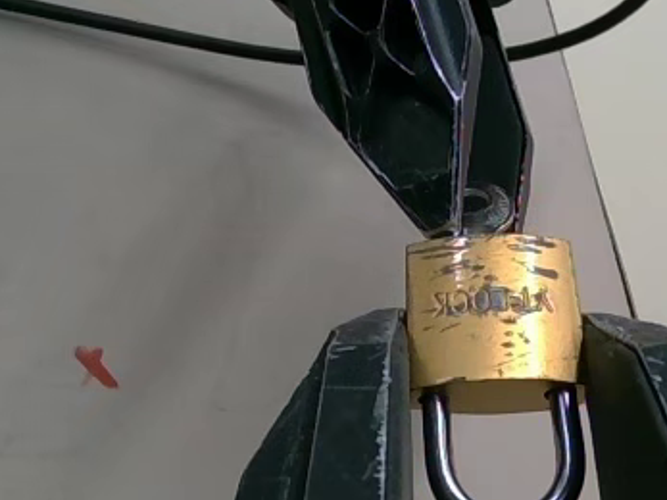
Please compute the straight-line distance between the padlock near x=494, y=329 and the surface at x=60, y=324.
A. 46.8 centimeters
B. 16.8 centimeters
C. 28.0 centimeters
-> B
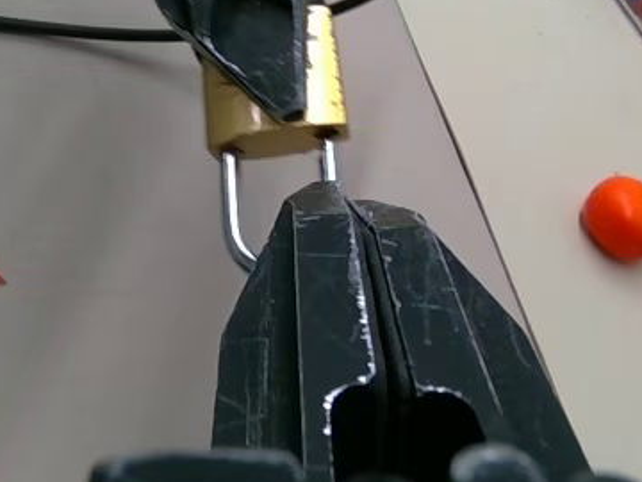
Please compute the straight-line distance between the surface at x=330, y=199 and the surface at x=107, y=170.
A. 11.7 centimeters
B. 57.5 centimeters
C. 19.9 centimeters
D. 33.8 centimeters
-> C
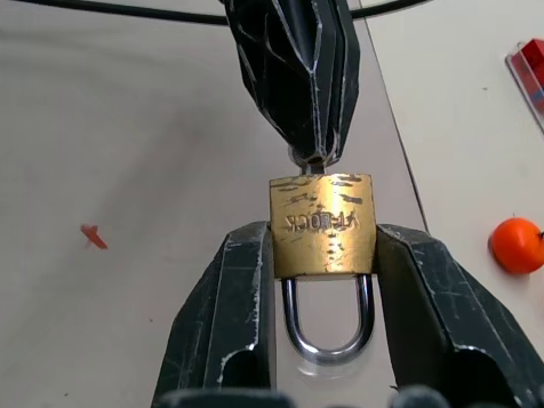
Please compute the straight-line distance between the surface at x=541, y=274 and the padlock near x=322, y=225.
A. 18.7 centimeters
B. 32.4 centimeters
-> B
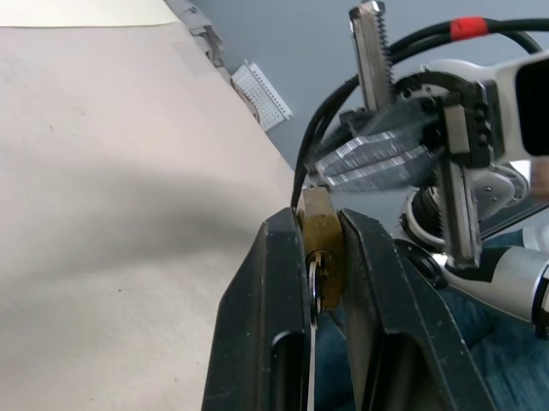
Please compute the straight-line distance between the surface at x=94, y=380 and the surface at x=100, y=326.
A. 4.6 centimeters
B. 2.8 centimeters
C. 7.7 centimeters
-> B
